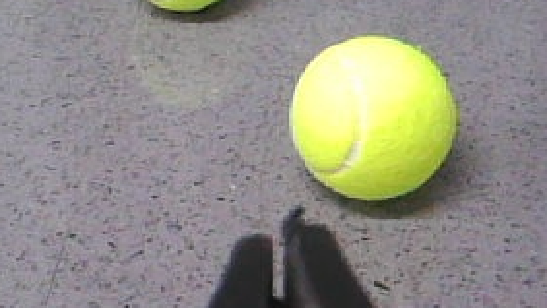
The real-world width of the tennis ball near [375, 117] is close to 7 cm.
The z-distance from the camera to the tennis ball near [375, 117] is 36 cm.
